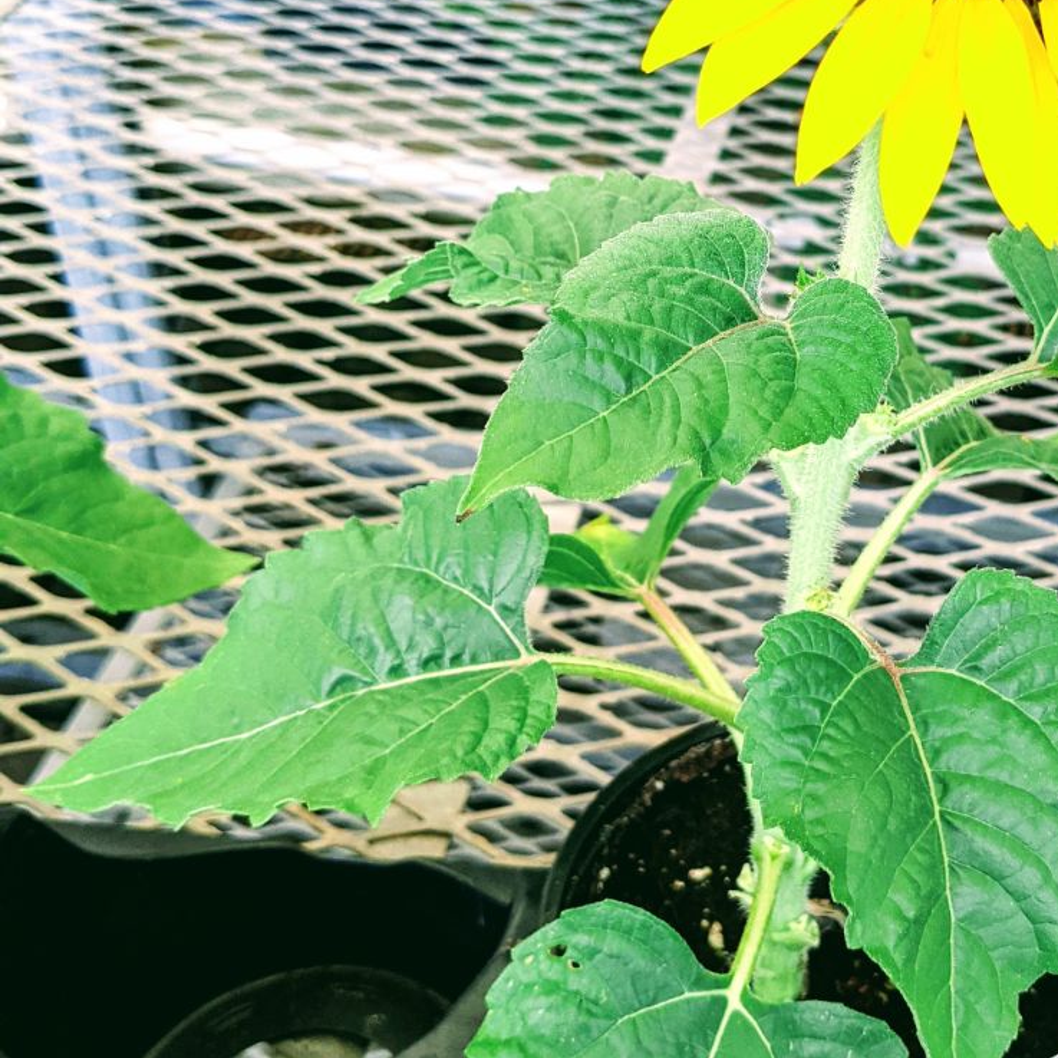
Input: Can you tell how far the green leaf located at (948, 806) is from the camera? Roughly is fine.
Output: Close to 21 inches.
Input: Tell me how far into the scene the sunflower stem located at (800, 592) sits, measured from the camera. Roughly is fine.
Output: Close to 23 inches.
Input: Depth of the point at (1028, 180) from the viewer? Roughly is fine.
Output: About 21 inches from the camera.
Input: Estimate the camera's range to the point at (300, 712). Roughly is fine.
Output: Its depth is about 22 inches.
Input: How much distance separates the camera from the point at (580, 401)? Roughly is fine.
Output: It's 20 inches away.
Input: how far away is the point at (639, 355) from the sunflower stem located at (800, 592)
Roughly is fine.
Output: It's about 4 inches.
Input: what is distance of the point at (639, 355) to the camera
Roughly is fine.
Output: Estimated at 20 inches.
